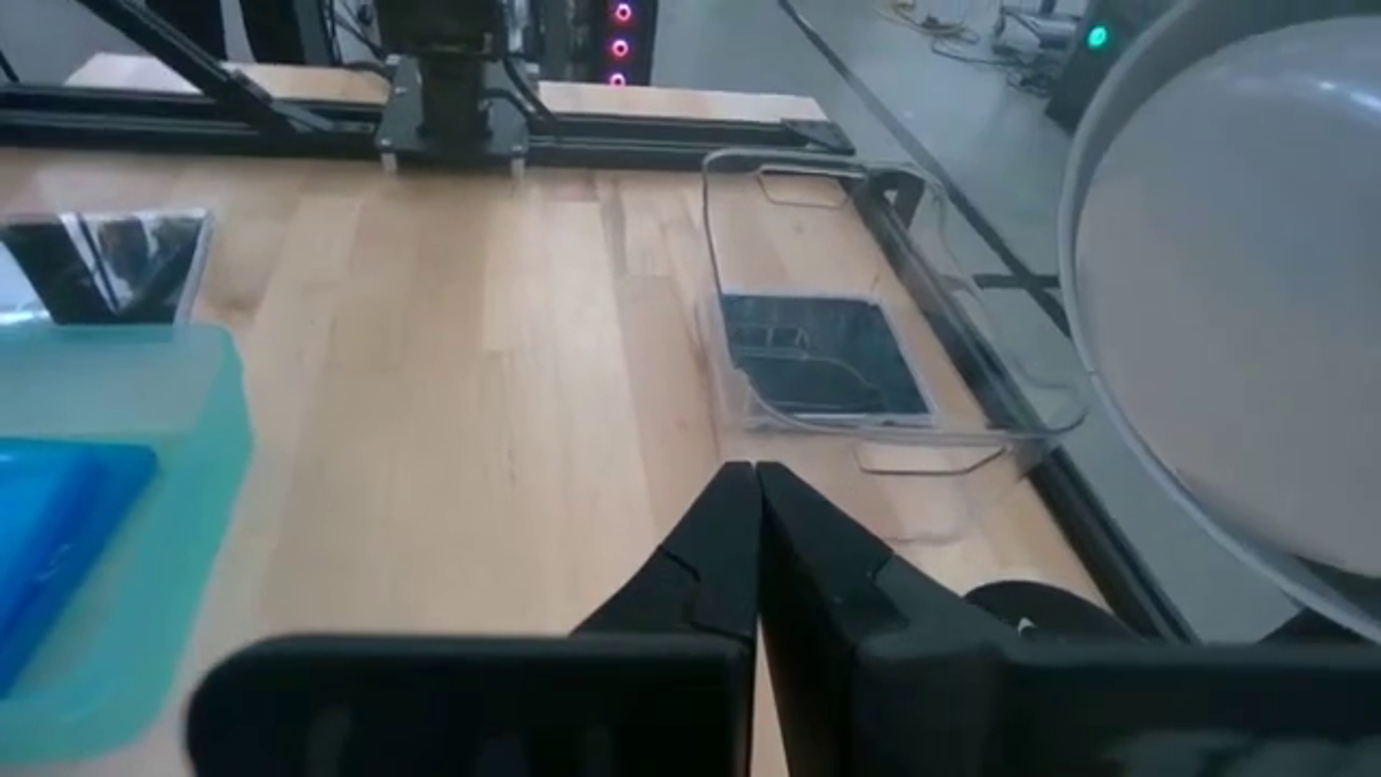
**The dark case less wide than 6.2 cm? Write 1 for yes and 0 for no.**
0

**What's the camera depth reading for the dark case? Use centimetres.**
49.7 cm.

